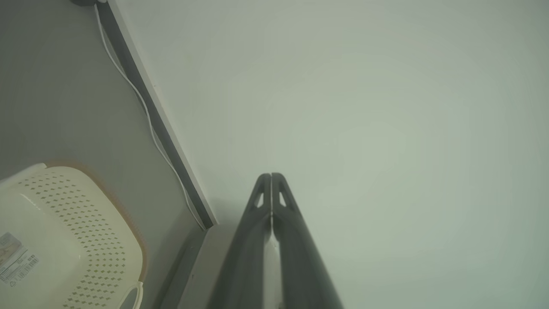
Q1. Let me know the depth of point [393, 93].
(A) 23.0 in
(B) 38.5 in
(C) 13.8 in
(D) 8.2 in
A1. A

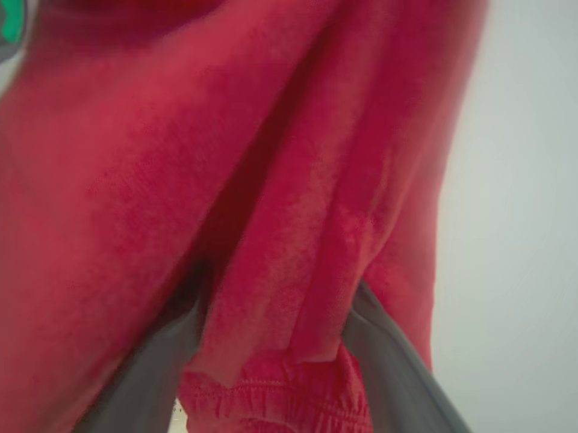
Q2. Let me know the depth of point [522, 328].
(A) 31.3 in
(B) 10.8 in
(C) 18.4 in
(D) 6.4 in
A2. C

